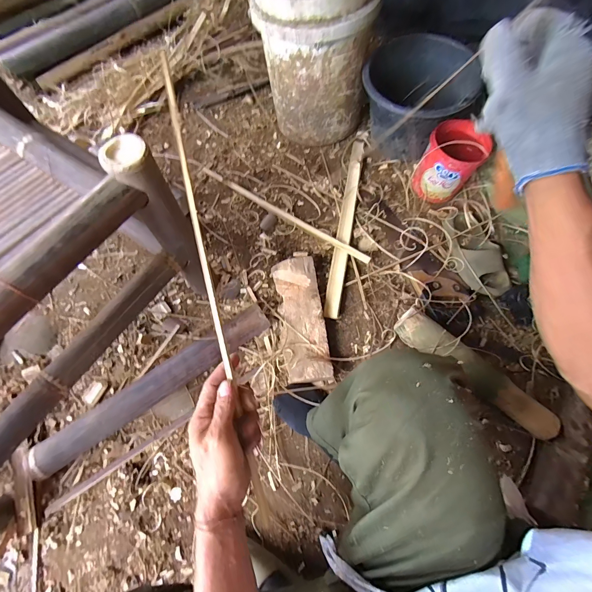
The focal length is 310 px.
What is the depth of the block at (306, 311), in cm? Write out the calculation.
Endpoints: (293, 257), (315, 384)
Actual size ~ 30.5 cm
Size in the image = sqrt((315 - 293)**2 + (384 - 257)**2) = 129 px
Depth = focal length * actual size / size in the image = 310 * 30.5 / 129 = 73.3 cm
